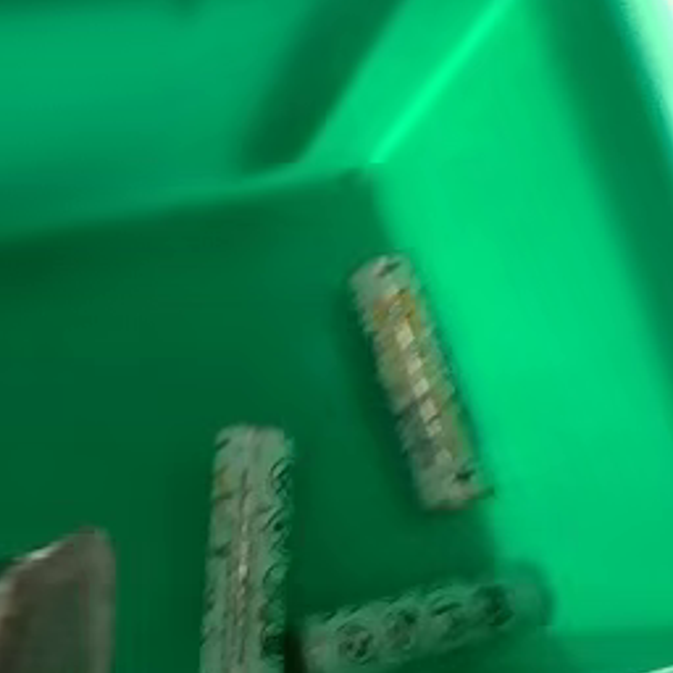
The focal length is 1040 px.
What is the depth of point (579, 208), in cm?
17.0
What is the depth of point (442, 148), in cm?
19.6
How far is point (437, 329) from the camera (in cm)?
20.7
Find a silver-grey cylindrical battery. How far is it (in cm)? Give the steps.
Position in the image: (353, 648)
Opposite edges: (414, 589), (432, 655)
Apparent size = sqrt((432 - 414)**2 + (655 - 589)**2) = 68 px
Real size ~ 1.3 cm
Depth = focal length * real size / apparent size = 1040 * 1.3 / 68 = 19.9 cm
